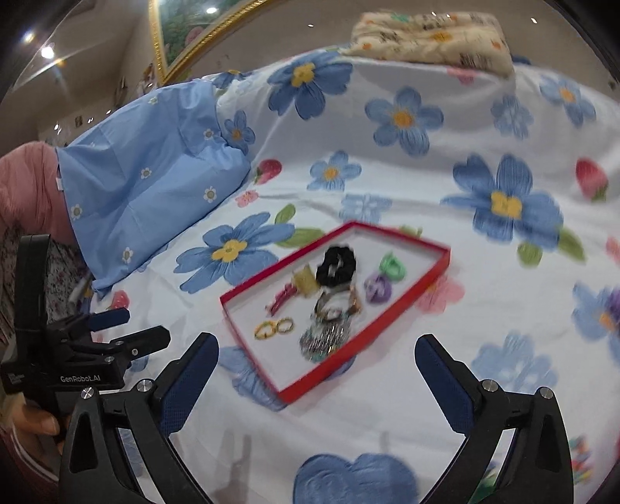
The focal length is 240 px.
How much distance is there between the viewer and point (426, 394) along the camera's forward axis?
0.181 m

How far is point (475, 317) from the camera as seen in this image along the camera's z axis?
231 mm

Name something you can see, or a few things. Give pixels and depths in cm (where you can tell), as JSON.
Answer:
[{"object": "folded cream blanket", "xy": [429, 35]}, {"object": "shallow red tray", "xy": [411, 289], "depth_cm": 26.3}, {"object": "light blue pillow", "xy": [148, 183], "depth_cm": 65.4}, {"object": "black scrunchie", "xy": [335, 265], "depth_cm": 37.5}]

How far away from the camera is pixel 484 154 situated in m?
0.393

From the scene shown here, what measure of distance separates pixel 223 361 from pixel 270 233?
31.3 cm

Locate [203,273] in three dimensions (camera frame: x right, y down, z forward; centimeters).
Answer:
(-23.0, 1.6, 45.5)

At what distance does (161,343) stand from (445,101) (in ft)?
2.120

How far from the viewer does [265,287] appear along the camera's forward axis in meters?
0.386

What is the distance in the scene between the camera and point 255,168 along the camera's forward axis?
29.84 inches

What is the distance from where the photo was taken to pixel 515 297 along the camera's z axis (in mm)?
225

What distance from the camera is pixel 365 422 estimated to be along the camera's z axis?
0.172m

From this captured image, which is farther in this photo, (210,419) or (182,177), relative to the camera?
(182,177)

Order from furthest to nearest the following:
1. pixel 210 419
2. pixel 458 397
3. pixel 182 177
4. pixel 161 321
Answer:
1. pixel 182 177
2. pixel 161 321
3. pixel 210 419
4. pixel 458 397

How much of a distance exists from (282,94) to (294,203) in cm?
34.4

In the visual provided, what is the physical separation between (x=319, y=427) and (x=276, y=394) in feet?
0.171

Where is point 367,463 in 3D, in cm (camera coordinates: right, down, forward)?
(3.9, 14.4, 12.8)

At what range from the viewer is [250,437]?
16.3 centimetres

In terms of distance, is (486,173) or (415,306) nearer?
(415,306)
